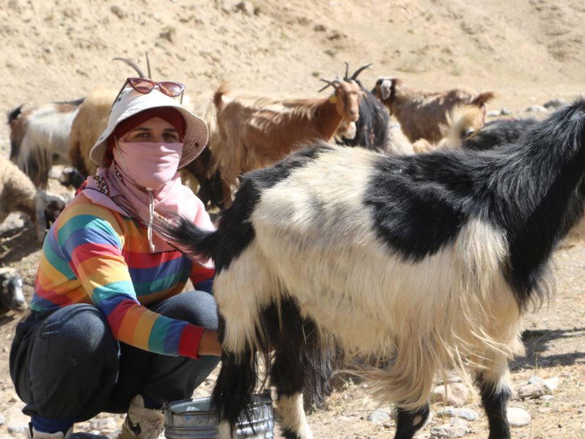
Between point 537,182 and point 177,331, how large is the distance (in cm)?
133

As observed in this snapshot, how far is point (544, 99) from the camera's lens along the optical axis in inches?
731

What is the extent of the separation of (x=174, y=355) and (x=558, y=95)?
17447 millimetres

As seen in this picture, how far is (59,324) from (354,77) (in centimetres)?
782

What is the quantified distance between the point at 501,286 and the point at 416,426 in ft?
2.36

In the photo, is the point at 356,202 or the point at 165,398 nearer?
the point at 356,202

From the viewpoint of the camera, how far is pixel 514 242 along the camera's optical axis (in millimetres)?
2772

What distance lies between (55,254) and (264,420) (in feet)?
3.28

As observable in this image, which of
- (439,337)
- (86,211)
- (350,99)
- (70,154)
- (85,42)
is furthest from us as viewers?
(85,42)

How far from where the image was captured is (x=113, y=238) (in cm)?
322

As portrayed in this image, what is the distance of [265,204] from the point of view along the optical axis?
286 cm

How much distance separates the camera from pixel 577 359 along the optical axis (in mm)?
5264

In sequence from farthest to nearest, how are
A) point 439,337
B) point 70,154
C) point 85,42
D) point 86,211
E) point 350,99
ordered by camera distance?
1. point 85,42
2. point 70,154
3. point 350,99
4. point 86,211
5. point 439,337

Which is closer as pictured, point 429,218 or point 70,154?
point 429,218

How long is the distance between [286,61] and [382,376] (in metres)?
20.1

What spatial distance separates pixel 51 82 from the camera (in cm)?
1810

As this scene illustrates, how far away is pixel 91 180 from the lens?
3350 mm

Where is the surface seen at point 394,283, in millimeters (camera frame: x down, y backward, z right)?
(200, -2716, 316)

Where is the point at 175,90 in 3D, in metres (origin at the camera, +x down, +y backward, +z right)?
(-0.50, -3.41, -0.45)

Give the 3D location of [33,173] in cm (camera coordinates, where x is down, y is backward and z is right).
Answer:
(-62, -1191, -349)

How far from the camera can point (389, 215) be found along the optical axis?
2744 millimetres

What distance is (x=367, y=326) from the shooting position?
9.35 ft

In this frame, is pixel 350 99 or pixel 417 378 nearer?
pixel 417 378
